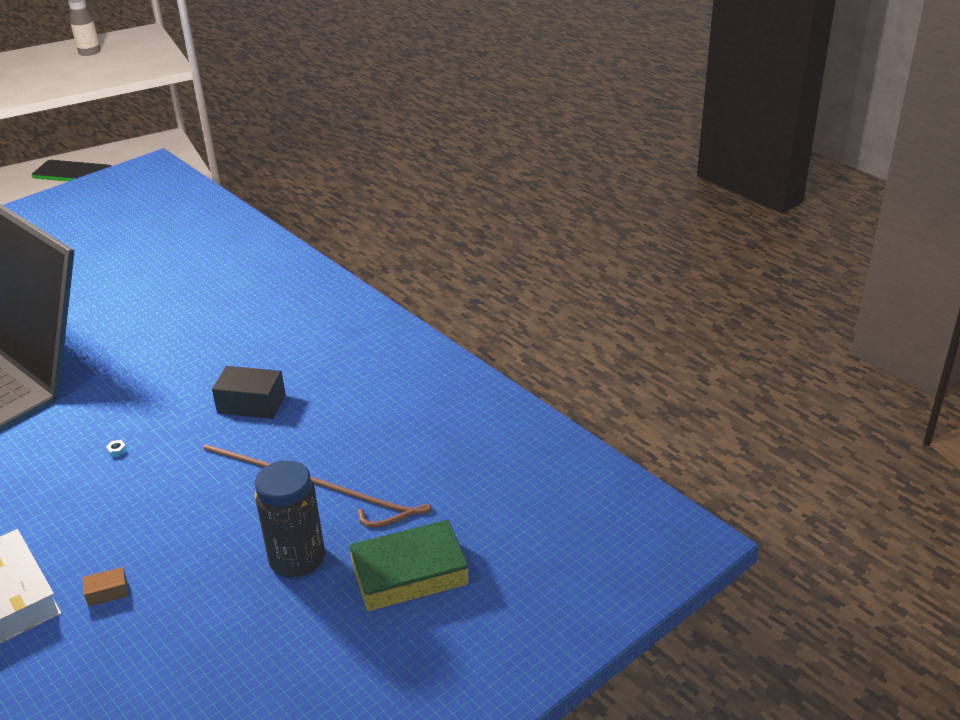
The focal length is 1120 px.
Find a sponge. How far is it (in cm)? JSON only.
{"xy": [409, 564], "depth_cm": 116.8}
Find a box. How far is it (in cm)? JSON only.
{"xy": [249, 392], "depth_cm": 139.3}
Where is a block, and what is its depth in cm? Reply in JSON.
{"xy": [105, 586], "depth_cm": 117.3}
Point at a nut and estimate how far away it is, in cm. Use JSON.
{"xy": [116, 448], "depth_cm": 137.7}
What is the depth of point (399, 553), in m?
1.181
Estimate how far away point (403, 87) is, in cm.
377.5
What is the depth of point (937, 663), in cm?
184.0
